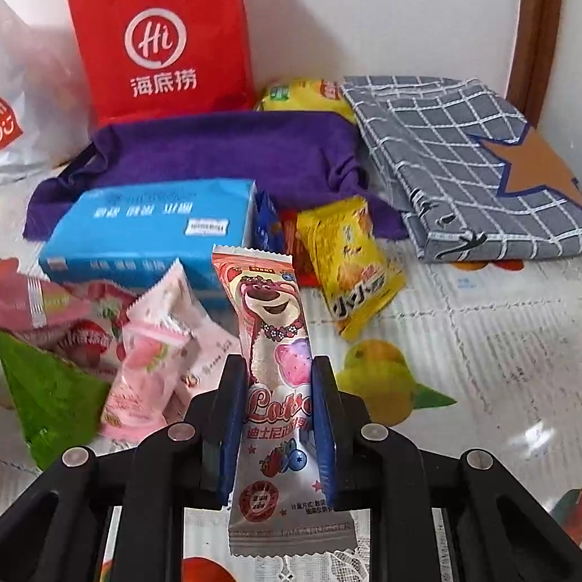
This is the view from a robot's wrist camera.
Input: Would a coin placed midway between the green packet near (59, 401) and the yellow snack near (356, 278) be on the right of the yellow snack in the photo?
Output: no
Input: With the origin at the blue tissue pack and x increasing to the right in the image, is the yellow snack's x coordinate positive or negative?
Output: positive
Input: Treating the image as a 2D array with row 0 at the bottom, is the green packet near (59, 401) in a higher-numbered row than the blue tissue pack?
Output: no
